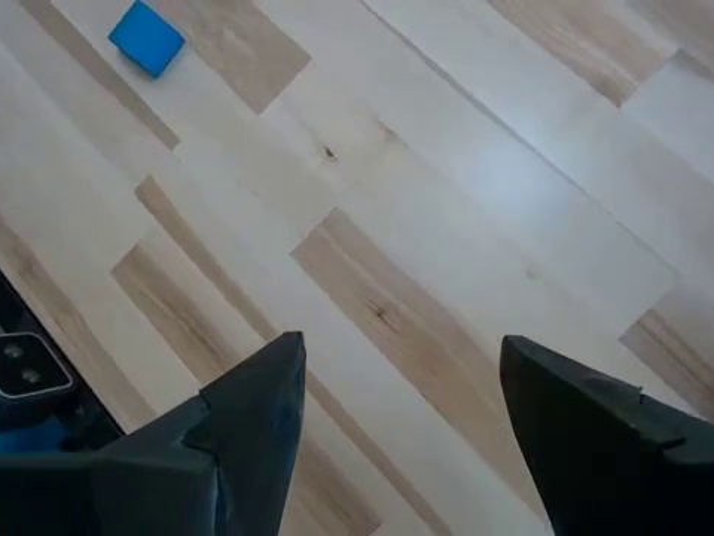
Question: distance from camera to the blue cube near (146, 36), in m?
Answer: 0.29

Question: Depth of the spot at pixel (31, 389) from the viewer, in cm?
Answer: 25

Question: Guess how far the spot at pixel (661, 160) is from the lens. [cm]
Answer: 24

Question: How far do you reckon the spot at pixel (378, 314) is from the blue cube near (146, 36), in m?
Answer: 0.21

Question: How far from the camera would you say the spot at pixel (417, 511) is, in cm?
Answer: 24

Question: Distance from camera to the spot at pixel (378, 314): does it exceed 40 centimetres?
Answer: No.

